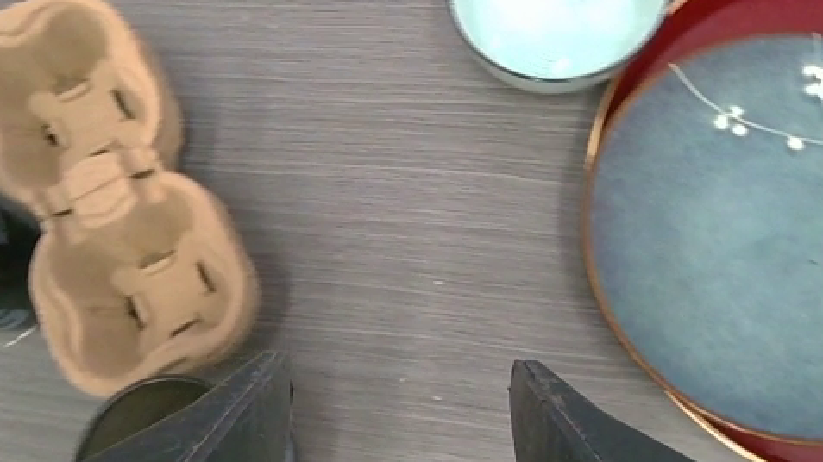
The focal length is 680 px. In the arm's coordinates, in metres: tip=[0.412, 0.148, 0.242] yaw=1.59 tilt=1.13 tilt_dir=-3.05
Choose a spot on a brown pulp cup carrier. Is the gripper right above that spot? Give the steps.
Brown pulp cup carrier: at (59, 106)
Where the gripper would land: (464, 432)
Offset right in the picture ≈ -0.230 m
Offset up in the picture ≈ 0.182 m
Picture right, in the arm's axes = (cos(yaw), sin(yaw)) = (cos(1.59), sin(1.59)) = (-0.019, 1.000)
Picture up, in the arm's axes = (-sin(yaw), cos(yaw)) = (-1.000, -0.019)
Move = offset right · picture right + offset up · picture up = -0.230 · (-0.019, 1.000) + 0.182 · (-1.000, -0.019) = (-0.178, -0.233) m
Goal = tip + move = (0.412, 0.148) + (-0.178, -0.233) = (0.234, -0.085) m
Length of the move = √((-0.178)² + (-0.233)²) = 0.293 m
Lined up (within 0.02 m)? 0.293 ≥ 0.02, so no
